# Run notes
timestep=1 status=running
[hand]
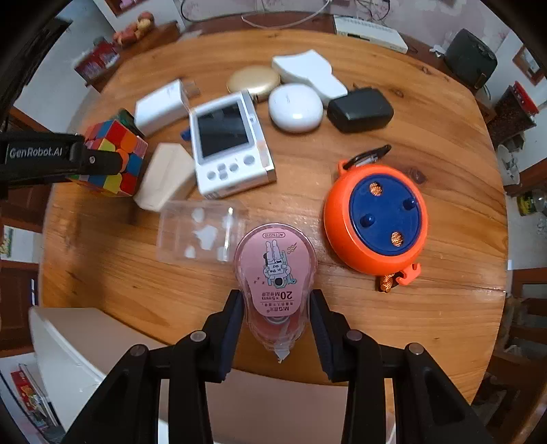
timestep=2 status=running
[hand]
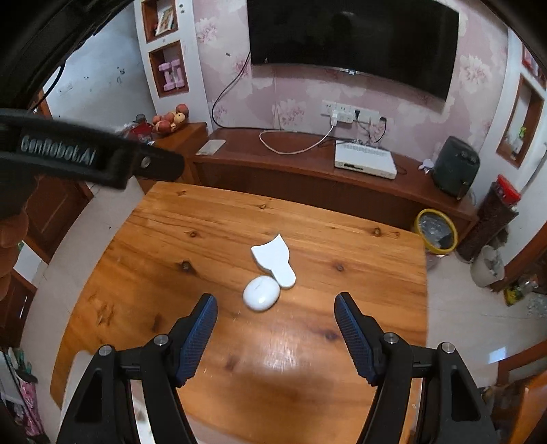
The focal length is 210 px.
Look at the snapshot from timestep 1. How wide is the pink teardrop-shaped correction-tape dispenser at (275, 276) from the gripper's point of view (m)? Around 0.039 m.
